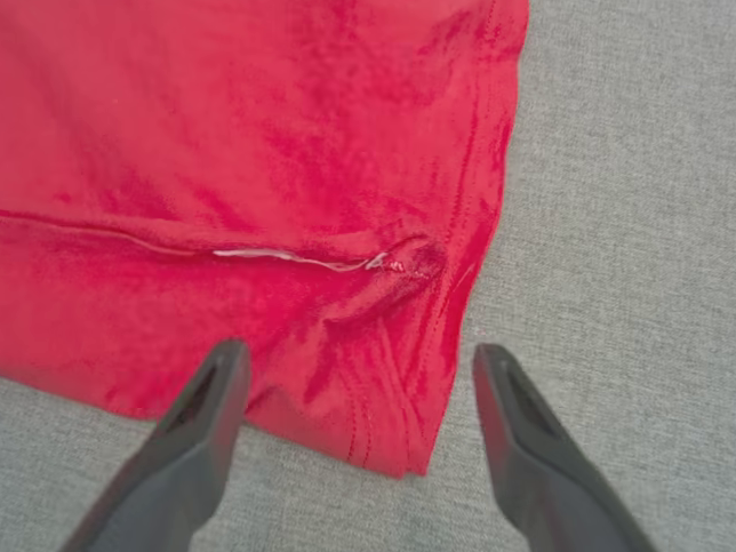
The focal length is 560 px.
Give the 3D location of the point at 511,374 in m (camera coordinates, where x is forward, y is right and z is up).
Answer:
(0.095, 0.024, -0.017)

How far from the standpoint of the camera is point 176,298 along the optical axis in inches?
7.68

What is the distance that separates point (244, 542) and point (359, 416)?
5.5 cm

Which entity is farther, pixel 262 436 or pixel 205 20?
pixel 205 20

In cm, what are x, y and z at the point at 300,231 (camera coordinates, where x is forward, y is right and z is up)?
(20.7, -2.5, 1.6)

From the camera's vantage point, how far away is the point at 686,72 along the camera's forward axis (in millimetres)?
256

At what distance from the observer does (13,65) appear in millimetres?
240

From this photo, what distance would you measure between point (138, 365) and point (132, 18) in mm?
163

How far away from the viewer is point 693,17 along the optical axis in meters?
0.273

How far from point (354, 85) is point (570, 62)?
99 millimetres

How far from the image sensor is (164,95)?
23.1 cm

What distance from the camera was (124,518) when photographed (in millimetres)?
65

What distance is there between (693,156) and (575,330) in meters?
0.097

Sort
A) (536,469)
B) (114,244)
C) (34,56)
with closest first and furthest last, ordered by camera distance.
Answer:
(536,469), (114,244), (34,56)

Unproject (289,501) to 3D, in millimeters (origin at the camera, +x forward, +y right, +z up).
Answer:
(177, -26, -73)

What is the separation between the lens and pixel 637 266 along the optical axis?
0.697ft

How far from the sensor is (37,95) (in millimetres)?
233

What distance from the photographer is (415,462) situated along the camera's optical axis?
0.174 metres

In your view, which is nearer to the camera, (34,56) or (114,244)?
(114,244)

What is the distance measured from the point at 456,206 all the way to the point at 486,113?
0.049m

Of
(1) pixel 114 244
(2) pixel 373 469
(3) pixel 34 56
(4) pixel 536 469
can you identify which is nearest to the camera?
(4) pixel 536 469

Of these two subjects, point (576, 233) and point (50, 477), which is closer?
point (50, 477)

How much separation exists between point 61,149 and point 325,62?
0.372ft
